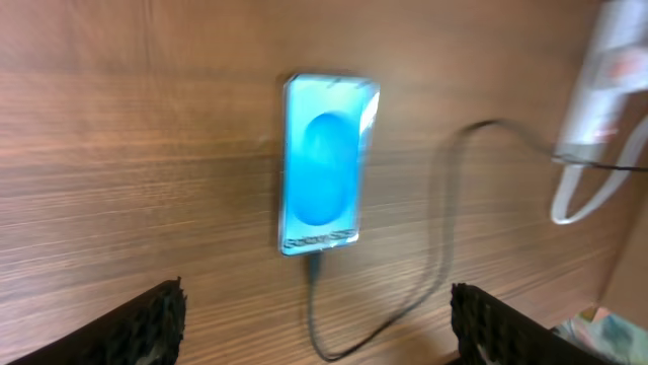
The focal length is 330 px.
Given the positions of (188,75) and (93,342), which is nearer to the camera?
(93,342)

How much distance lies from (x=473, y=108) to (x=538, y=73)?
4.29 inches

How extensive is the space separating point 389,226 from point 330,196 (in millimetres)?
91

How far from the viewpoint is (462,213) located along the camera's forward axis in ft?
1.274

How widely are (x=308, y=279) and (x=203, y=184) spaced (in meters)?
0.136

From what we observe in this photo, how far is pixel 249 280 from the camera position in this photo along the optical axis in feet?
0.901

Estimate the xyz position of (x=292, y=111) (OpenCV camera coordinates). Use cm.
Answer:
(-2.3, -5.2, 23.6)

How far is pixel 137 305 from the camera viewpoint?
7.5 cm

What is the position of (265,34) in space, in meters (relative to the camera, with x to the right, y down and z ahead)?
(-0.039, -0.099, 0.218)

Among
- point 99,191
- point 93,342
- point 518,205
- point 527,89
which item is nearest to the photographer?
point 93,342

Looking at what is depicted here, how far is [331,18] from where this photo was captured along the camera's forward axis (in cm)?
23.5

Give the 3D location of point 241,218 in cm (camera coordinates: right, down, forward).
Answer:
(-6.4, 2.7, 25.2)

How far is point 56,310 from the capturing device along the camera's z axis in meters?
0.210

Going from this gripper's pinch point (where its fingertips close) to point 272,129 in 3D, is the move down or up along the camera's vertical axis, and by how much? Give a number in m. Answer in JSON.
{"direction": "up", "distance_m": 0.073}

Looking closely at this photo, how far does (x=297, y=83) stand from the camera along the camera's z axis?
23.0 cm

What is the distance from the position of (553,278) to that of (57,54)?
0.738 m

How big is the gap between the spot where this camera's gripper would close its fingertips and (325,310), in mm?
254

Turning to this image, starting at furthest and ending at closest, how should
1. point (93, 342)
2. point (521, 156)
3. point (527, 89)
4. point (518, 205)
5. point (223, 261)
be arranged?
point (518, 205)
point (521, 156)
point (527, 89)
point (223, 261)
point (93, 342)

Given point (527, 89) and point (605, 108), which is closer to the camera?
point (527, 89)

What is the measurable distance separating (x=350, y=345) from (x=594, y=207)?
51.6 centimetres

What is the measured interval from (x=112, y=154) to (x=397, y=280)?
0.301 m

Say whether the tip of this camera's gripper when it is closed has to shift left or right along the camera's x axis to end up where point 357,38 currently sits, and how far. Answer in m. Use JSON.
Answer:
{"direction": "right", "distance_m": 0.026}

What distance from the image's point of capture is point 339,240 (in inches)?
11.66

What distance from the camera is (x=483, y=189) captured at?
39.4 centimetres

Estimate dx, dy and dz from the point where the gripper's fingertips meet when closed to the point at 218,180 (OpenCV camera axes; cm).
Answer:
(-7.5, -3.5, 13.9)

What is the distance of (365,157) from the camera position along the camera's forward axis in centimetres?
29.1

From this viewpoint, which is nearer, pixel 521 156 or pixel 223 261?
pixel 223 261
